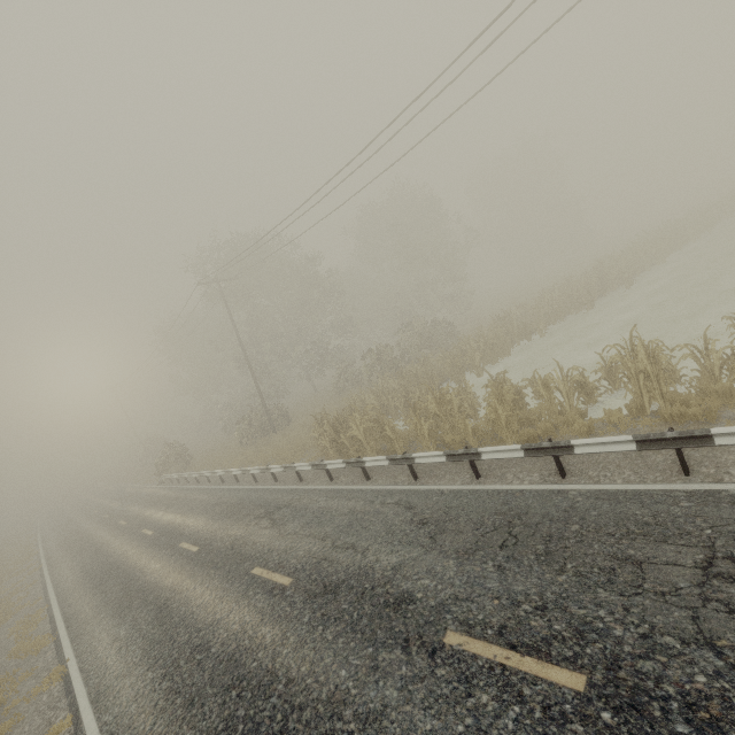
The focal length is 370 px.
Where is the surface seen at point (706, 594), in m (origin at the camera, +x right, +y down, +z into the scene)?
(3.81, 2.55, 4.13)

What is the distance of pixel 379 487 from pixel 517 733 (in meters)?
7.15

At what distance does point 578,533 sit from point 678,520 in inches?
51.6

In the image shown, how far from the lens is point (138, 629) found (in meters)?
9.00

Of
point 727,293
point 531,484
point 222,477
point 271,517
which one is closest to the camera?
point 531,484

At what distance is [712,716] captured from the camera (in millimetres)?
3188

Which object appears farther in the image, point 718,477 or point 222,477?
point 222,477

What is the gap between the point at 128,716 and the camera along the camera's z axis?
254 inches

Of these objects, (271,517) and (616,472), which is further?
(271,517)

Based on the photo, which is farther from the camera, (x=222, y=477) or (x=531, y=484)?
(x=222, y=477)

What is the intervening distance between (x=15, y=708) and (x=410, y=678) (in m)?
10.4

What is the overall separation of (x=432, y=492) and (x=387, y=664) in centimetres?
440

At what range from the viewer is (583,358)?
637 inches

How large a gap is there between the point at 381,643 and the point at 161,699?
4.32m

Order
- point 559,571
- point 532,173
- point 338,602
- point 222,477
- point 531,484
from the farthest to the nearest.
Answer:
point 532,173 > point 222,477 > point 531,484 > point 338,602 > point 559,571

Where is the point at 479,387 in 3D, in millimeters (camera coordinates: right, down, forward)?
(5508, 989, 18078)

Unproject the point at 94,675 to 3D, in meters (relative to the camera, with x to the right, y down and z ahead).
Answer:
(-6.00, 6.78, 8.09)

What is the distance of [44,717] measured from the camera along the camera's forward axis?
25.6ft

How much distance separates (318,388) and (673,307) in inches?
1299

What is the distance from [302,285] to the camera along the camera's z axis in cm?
3459

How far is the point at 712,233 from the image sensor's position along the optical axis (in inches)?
1106

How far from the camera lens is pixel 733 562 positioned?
171 inches
